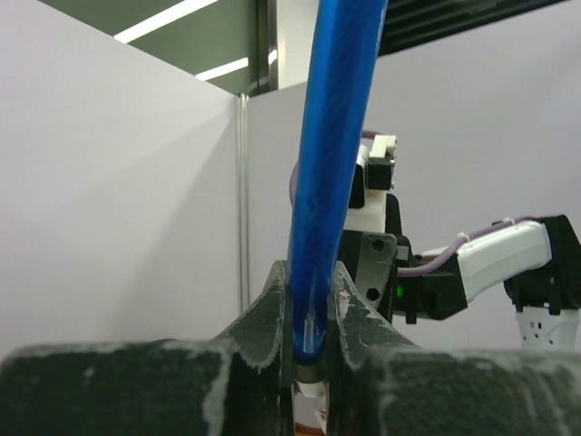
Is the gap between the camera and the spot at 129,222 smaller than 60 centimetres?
Nope.

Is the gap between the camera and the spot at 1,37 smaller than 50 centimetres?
Nope.

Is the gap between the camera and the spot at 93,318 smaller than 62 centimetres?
Nope.

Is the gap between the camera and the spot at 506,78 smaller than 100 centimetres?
Yep.

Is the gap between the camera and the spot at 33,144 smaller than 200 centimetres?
Yep.

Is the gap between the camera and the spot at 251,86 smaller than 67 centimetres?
Nope.

